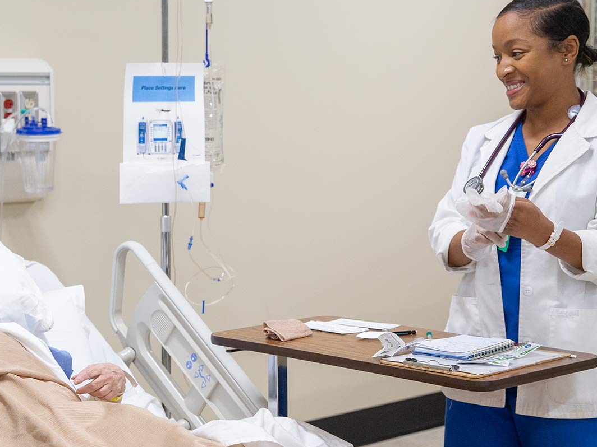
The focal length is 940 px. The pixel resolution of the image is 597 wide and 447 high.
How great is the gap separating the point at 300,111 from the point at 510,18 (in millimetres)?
1582

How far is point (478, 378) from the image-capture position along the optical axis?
1.72 metres

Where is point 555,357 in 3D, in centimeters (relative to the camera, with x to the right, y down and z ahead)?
(49, 26, 188)

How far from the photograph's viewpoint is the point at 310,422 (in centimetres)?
373

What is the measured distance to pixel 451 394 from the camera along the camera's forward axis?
6.92 ft

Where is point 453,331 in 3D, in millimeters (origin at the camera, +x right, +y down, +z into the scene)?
(353, 250, 2220)

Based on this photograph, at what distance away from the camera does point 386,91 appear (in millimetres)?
3857

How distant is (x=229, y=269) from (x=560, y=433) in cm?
163

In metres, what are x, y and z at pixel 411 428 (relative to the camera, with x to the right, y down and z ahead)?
(0.48, 0.88, 4.12)

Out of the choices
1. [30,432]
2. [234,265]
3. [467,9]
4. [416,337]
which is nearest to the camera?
[30,432]

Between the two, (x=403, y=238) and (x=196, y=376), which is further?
(x=403, y=238)

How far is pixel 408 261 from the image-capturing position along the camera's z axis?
4024mm

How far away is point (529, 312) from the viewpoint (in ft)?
6.86

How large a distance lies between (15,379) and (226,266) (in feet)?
5.05

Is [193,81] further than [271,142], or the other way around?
[271,142]

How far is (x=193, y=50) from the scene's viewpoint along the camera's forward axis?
3.27 meters

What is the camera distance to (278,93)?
3.51 meters

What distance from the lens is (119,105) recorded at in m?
3.10

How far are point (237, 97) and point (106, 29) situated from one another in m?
0.57

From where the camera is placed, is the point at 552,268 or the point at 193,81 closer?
the point at 552,268

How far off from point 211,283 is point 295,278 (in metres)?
0.37

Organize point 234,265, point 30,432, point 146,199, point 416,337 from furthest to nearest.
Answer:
point 234,265 > point 146,199 > point 416,337 > point 30,432

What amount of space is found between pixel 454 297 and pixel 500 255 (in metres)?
0.14
